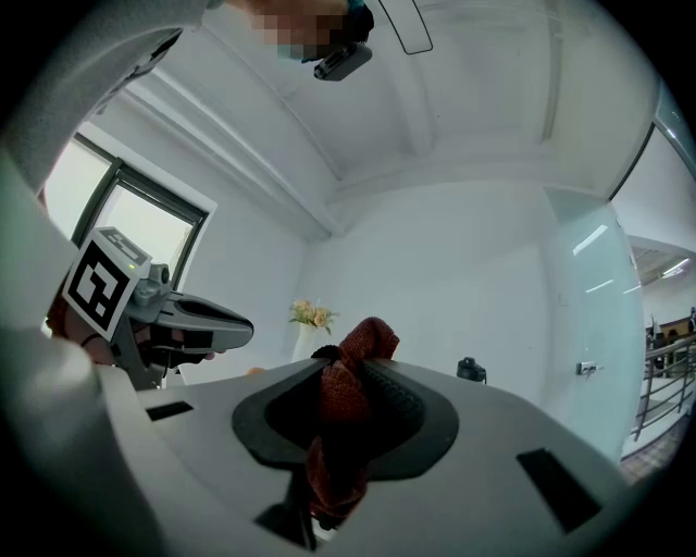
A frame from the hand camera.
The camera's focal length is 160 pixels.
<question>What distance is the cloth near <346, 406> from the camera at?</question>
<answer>Approximately 8.1 cm</answer>
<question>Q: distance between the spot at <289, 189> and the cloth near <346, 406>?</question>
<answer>Approximately 137.7 cm</answer>
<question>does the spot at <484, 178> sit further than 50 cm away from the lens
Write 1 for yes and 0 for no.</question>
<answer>1</answer>
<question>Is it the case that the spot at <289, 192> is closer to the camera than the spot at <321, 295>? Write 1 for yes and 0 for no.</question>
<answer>1</answer>
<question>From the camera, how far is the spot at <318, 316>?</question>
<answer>Approximately 62.6 cm</answer>
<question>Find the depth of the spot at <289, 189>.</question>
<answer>Approximately 114.3 cm</answer>
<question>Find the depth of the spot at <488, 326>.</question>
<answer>Approximately 81.9 cm</answer>
